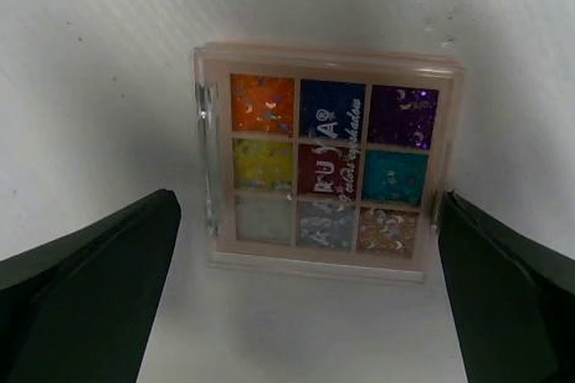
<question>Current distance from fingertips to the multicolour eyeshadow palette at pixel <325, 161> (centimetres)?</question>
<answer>1.7 centimetres.</answer>
